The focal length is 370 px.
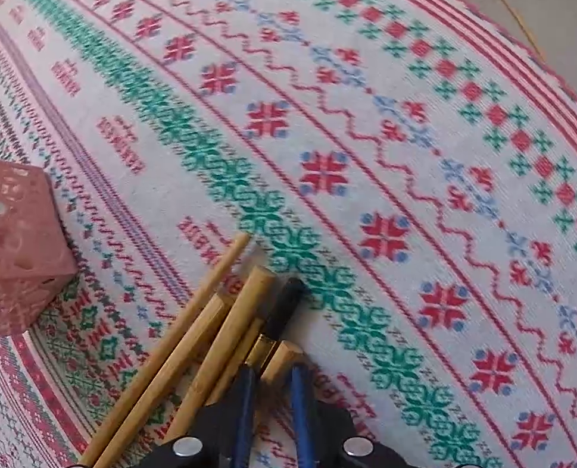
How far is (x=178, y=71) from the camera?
14.4 cm

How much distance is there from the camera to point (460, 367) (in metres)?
0.106

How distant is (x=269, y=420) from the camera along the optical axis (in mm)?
126

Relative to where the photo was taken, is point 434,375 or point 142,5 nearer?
point 434,375

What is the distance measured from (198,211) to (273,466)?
10.5 centimetres

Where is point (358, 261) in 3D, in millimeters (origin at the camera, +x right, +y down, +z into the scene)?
(23, 9, 119)

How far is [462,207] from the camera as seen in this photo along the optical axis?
10.9 cm

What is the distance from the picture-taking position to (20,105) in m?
0.185

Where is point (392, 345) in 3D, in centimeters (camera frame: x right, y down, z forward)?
(3.5, 3.6, 11.4)

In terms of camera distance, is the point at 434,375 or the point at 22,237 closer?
the point at 434,375

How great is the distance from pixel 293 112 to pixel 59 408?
196 millimetres

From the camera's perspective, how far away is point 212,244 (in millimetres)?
135

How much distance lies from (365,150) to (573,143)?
0.248ft

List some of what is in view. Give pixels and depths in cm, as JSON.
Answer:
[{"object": "loose chopsticks", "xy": [184, 358], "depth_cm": 12.8}]

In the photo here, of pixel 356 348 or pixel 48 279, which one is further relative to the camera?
pixel 48 279

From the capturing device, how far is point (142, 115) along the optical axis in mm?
148

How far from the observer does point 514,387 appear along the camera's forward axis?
9.9 cm

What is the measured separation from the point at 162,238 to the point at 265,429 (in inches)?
3.38
